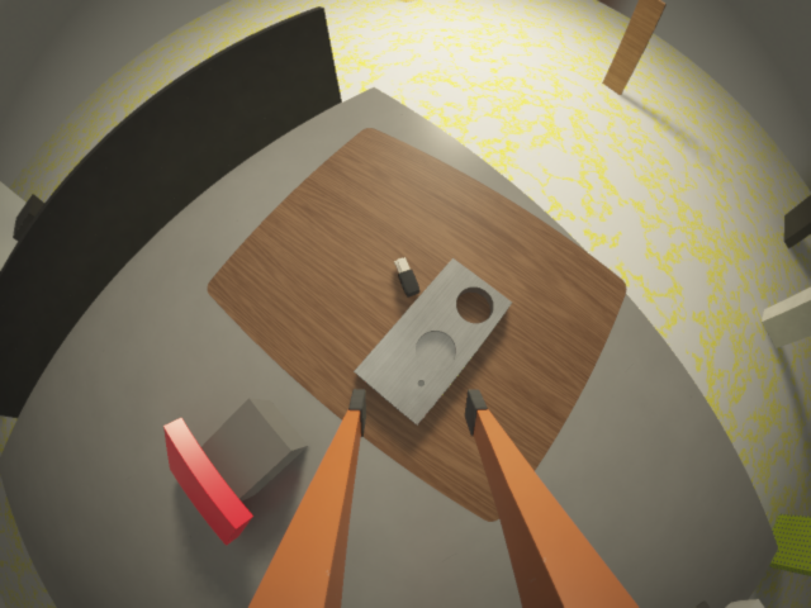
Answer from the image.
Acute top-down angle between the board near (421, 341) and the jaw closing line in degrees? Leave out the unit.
50
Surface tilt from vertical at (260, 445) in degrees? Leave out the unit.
90
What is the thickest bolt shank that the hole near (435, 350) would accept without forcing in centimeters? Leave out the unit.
3.8
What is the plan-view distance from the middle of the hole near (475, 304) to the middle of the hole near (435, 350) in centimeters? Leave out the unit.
5.9
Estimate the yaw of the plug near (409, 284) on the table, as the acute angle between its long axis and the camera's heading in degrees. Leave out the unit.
18
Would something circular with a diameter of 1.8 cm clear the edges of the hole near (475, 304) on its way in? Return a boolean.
True
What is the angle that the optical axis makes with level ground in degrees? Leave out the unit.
71
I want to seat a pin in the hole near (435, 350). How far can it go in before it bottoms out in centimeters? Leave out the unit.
0.5
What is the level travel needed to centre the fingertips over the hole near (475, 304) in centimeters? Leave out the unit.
11.3
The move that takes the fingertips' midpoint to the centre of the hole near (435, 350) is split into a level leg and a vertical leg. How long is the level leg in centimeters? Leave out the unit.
5.6
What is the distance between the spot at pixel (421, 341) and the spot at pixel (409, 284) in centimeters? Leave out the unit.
5.8
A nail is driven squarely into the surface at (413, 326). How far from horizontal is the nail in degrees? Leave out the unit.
90
